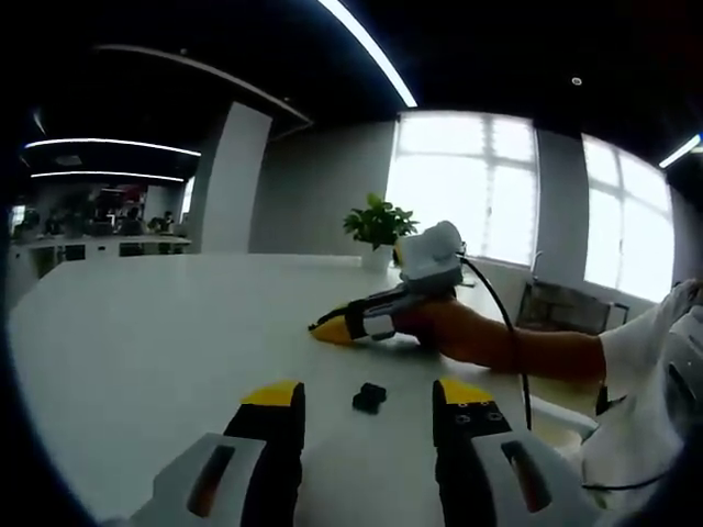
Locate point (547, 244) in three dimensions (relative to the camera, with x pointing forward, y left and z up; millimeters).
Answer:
(1622, -1706, 287)

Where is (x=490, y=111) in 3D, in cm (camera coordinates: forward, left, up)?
(178.9, -141.6, 180.9)

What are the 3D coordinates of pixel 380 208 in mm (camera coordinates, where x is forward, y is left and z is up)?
(1101, -91, 329)

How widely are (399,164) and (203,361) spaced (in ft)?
8.872

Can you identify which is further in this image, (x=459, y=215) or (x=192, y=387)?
(x=459, y=215)

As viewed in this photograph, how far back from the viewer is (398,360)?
23.9 centimetres

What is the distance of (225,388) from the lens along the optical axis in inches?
5.66

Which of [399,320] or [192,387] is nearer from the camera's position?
[192,387]

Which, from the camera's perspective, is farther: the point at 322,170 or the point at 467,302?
the point at 322,170

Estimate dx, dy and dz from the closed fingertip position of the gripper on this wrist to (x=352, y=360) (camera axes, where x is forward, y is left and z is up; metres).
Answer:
(0.104, 0.008, -0.037)

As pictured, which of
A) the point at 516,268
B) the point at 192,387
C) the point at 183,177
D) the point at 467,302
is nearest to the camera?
the point at 192,387

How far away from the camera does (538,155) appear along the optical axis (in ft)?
5.184

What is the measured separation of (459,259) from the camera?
0.237 metres

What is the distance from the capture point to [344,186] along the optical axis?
8.894ft

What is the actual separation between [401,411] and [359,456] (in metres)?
0.057

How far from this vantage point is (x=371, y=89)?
2.169 metres

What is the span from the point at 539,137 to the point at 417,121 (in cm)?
144.8

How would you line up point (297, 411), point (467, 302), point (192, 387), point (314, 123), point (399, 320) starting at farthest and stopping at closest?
point (314, 123)
point (467, 302)
point (399, 320)
point (192, 387)
point (297, 411)

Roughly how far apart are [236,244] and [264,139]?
56.22 inches

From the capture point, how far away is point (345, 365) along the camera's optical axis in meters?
0.218

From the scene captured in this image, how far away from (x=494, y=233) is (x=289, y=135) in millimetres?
3287

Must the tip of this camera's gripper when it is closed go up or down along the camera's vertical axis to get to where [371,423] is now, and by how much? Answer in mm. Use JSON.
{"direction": "down", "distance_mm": 49}

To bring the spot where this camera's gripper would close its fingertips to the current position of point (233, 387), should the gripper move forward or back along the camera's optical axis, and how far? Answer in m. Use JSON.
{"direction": "forward", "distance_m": 0.024}

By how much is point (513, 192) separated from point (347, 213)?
187.6 centimetres

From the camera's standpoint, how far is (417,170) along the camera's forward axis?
91.65 inches

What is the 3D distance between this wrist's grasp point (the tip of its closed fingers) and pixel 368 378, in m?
0.085

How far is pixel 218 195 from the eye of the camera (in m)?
2.180
